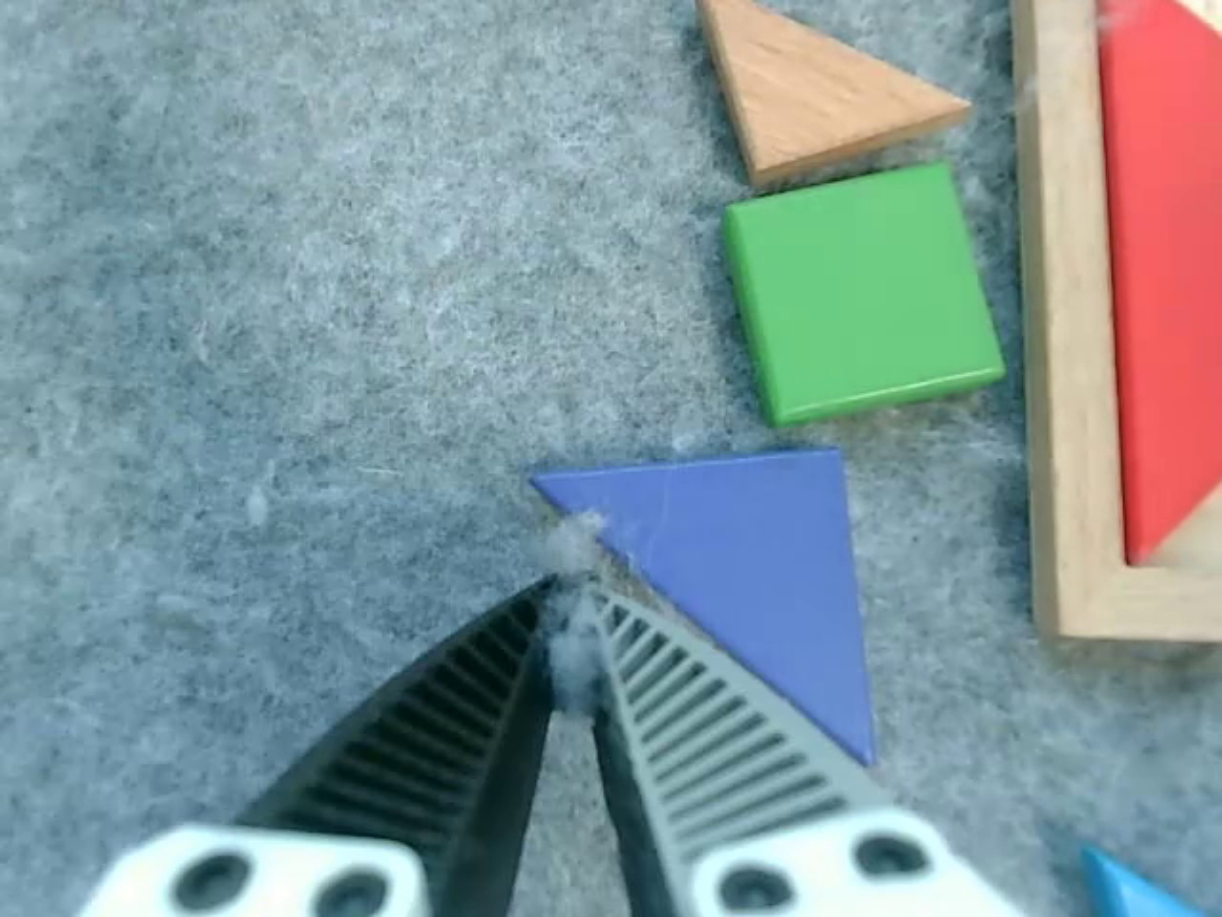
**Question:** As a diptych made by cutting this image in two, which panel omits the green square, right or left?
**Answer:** Left

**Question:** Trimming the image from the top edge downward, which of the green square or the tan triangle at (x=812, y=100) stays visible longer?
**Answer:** The green square

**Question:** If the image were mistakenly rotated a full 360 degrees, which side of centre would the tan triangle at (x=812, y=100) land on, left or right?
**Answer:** Right

